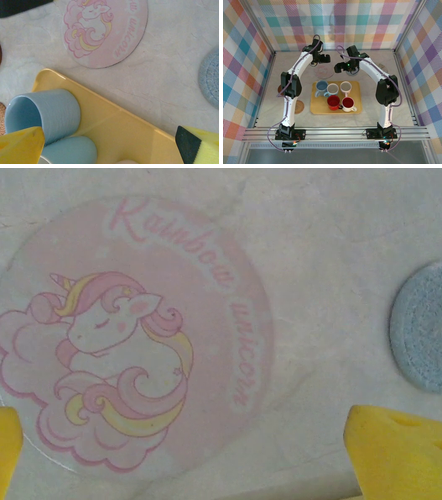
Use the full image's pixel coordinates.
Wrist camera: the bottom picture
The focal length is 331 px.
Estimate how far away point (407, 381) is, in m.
0.25
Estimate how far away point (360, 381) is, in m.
0.24
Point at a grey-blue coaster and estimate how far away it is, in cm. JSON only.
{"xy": [427, 325], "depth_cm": 25.4}
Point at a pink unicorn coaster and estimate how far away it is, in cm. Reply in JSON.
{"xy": [132, 378], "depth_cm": 20.9}
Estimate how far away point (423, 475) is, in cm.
6.5
